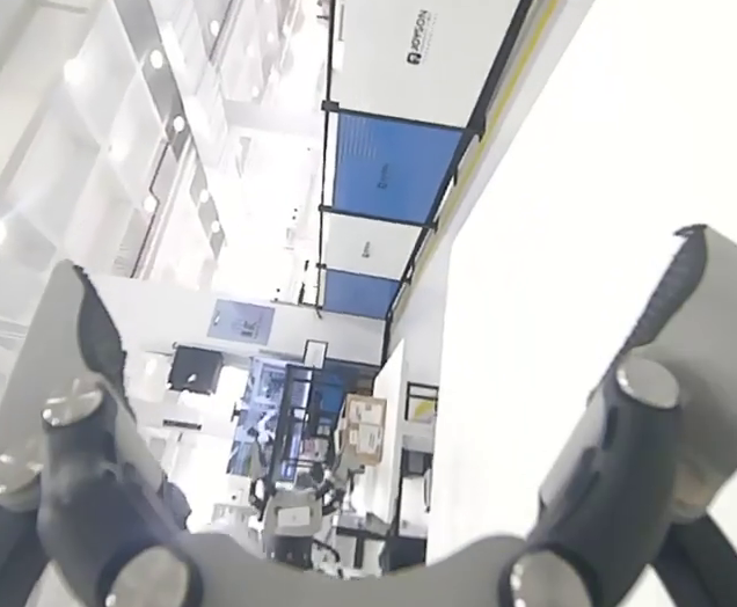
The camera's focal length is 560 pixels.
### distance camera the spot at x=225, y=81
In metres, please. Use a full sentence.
In camera coordinates, the spot at x=225, y=81 has a depth of 5.486 metres.

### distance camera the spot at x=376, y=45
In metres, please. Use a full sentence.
In camera coordinates, the spot at x=376, y=45 has a depth of 2.756 metres.

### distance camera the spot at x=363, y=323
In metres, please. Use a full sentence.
In camera coordinates, the spot at x=363, y=323 has a depth of 5.568 metres.

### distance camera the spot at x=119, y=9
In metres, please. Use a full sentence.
In camera coordinates, the spot at x=119, y=9 has a depth of 4.863 metres.

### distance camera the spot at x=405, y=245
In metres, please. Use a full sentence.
In camera coordinates, the spot at x=405, y=245 has a depth of 4.707 metres.

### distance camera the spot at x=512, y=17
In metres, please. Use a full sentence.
In camera coordinates, the spot at x=512, y=17 has a depth of 2.496 metres.

